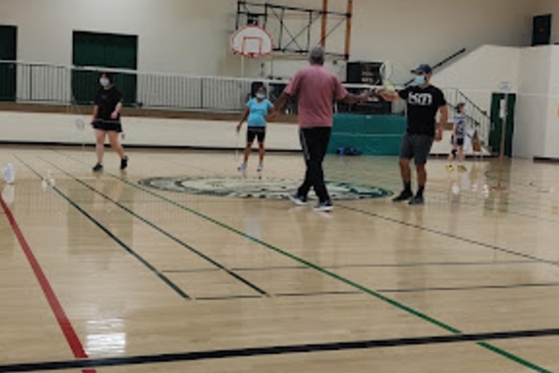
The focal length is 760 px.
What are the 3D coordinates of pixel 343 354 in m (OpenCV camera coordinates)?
(0.30, 0.80, 3.67)

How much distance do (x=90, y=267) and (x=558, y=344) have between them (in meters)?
3.11

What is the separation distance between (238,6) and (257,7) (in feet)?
2.67

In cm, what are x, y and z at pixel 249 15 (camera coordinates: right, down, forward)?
(-102, -579, 2586)

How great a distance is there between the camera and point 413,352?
12.3 ft

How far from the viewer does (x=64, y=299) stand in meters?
4.44

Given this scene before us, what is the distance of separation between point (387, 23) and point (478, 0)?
14.4 ft

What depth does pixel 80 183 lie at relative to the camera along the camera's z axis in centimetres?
1137

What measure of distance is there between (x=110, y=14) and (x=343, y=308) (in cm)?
2217

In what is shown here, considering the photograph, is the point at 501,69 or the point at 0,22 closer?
the point at 0,22

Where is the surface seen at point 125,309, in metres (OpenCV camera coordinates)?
(-0.87, 0.69, 4.29)

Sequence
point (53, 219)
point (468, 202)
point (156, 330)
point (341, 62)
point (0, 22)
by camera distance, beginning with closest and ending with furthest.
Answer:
point (156, 330) < point (53, 219) < point (468, 202) < point (0, 22) < point (341, 62)

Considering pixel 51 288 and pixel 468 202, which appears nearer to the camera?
pixel 51 288

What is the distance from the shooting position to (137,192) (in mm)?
10438

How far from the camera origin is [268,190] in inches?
457

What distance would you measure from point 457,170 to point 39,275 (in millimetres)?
15313

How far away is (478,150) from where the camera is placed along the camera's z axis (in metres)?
25.4

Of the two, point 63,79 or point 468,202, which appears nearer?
point 468,202

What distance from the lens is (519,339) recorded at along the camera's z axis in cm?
406

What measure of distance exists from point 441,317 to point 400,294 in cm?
56

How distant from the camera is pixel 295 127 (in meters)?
24.9

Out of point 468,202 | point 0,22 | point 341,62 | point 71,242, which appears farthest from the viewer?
point 341,62

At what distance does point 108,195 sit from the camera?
392 inches
